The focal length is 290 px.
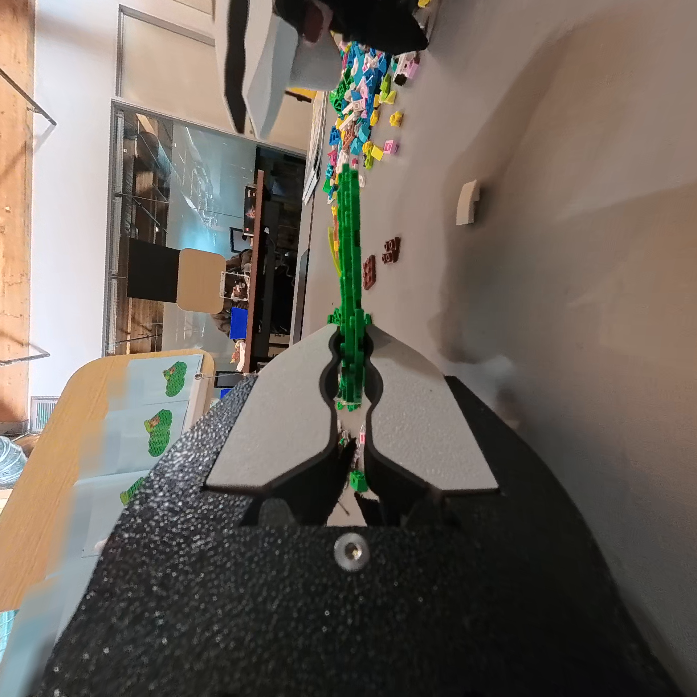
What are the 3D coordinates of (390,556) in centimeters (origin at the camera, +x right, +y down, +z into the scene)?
(0.7, 3.5, 4.9)

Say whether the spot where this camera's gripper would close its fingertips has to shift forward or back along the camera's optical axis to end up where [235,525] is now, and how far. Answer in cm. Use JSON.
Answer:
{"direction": "back", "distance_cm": 8.7}

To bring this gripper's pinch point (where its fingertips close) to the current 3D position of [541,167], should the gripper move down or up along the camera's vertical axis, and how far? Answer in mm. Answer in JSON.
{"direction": "up", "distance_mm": 52}

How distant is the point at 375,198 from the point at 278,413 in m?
0.22

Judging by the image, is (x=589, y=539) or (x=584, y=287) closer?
(x=589, y=539)

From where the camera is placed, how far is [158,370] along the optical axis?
50.2cm

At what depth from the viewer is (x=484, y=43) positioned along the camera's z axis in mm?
131

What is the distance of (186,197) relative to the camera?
353.2 centimetres

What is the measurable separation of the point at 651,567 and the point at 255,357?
1854 millimetres

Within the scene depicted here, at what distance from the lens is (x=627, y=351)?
0.07 m

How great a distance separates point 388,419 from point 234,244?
2982 mm

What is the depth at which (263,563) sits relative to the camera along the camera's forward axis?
48 millimetres

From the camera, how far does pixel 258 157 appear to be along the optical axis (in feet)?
12.20

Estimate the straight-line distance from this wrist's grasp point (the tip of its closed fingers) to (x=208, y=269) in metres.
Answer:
1.76

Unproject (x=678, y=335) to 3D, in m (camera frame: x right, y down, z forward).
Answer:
(0.073, -0.003, 0.064)

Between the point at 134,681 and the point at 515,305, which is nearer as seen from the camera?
the point at 134,681

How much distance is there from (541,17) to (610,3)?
0.03 m

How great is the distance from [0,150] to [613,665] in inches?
190.83

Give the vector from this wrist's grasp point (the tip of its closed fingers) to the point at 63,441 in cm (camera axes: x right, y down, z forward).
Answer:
(-41.5, 14.5, 28.2)

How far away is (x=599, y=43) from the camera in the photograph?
8.5 centimetres

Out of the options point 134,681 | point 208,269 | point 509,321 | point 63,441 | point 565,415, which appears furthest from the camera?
point 208,269

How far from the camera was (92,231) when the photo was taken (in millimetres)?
3214

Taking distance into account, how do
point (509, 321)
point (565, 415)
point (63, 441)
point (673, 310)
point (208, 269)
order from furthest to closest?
point (208, 269)
point (63, 441)
point (509, 321)
point (565, 415)
point (673, 310)

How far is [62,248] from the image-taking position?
314.5cm

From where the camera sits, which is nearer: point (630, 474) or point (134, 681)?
point (134, 681)

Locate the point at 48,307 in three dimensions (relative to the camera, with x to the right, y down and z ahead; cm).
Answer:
(-323.2, -44.4, 315.0)

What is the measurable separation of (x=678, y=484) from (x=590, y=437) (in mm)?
18
